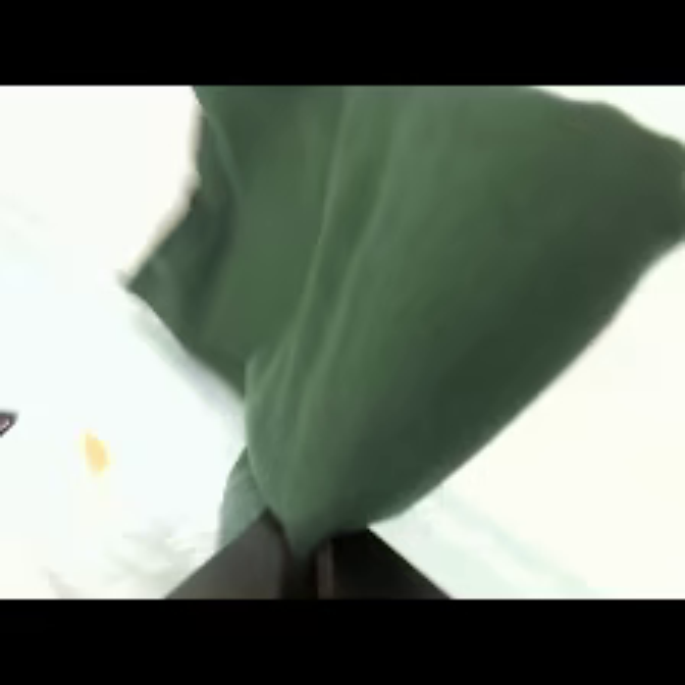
In camera coordinates, the spot at pixel column 539, row 539 has a depth of thirty-four centimetres.
For the spot at pixel column 420, row 558 versus the spot at pixel column 607, row 524, the deeper object is the spot at pixel column 420, row 558.
The camera is separated from the spot at pixel column 475, row 561 by thirty-seven centimetres.
Depth comparison of the spot at pixel column 396, row 533 and the spot at pixel column 567, row 539: the farther is the spot at pixel column 396, row 533.
In the real scene, the spot at pixel column 607, row 524 and the spot at pixel column 475, row 561 are separated by seven centimetres, point to point.
